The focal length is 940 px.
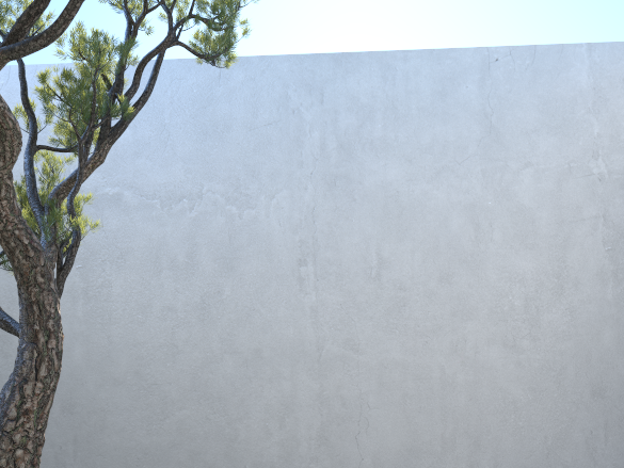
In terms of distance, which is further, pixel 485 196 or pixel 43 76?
pixel 485 196

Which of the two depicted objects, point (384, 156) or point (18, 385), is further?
point (384, 156)

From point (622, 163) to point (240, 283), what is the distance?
2.42m

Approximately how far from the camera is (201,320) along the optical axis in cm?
572

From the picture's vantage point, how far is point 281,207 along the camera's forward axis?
5811 mm

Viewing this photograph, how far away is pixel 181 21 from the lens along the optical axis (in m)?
3.60

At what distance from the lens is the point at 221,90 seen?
5.93 m

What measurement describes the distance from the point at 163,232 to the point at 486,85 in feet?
7.08

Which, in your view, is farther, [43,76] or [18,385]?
[43,76]

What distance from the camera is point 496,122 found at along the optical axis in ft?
19.2

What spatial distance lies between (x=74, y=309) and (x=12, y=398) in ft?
10.1

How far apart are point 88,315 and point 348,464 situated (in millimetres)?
1828

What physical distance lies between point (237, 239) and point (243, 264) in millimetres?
161

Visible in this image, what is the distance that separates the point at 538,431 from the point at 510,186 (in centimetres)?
149

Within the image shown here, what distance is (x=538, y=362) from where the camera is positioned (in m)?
5.64

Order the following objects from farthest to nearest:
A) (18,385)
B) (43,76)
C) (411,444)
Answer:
(411,444)
(43,76)
(18,385)

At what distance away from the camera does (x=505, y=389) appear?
5621 millimetres

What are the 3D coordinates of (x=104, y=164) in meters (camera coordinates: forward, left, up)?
(5.88, 1.27, 0.42)

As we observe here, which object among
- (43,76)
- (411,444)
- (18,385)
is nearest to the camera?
(18,385)

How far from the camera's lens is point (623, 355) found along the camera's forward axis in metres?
5.64

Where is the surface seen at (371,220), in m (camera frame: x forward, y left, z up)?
(5.79, -0.36, 0.08)

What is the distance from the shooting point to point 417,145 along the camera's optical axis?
5.85 meters

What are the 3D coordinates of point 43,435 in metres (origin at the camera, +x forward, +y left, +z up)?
(2.73, 0.79, -0.59)
